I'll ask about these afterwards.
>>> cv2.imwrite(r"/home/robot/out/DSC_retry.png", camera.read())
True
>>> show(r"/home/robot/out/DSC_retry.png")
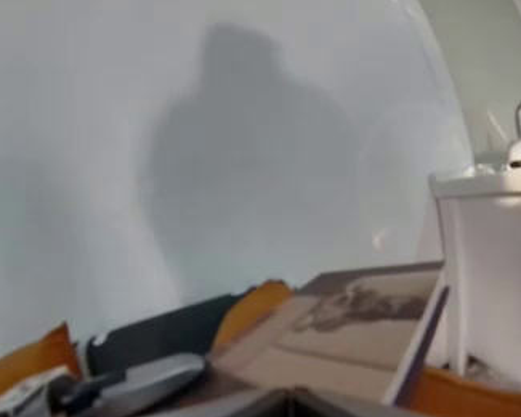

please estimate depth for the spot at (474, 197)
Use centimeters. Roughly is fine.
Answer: 52 cm
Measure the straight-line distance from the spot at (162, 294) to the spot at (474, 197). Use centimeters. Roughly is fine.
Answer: 89 cm
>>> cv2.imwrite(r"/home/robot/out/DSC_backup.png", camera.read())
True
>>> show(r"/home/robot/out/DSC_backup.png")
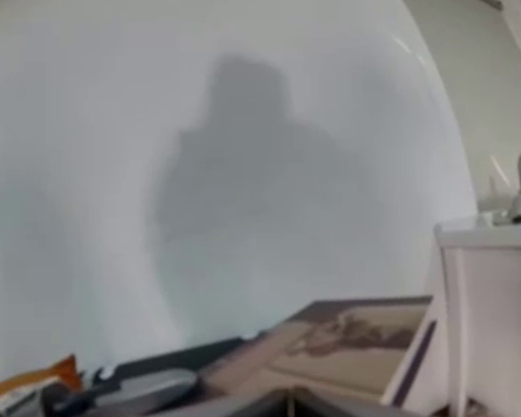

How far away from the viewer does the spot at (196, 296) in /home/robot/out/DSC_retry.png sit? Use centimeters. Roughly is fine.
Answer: 60 cm
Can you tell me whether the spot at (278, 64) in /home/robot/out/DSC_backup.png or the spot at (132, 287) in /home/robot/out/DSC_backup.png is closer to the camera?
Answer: the spot at (132, 287) in /home/robot/out/DSC_backup.png
